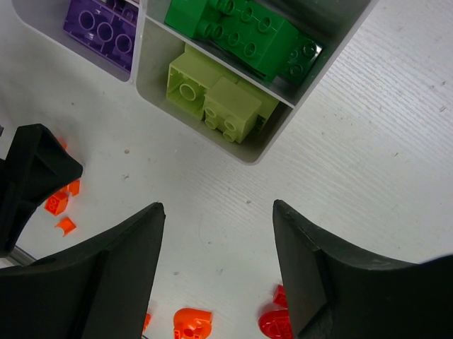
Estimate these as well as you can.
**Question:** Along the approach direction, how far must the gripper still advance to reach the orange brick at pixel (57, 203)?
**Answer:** approx. 3.4 inches

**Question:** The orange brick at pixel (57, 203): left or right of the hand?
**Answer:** left

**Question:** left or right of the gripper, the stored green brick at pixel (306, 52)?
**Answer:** right

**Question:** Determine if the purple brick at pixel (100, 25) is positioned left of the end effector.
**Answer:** yep

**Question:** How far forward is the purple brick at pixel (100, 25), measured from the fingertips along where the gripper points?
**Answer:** approx. 4.9 inches

